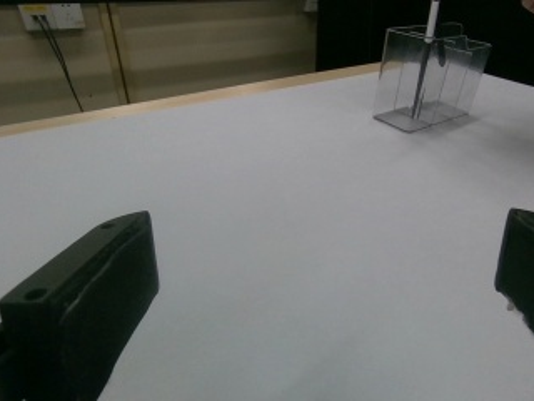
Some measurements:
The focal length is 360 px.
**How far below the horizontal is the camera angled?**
35 degrees

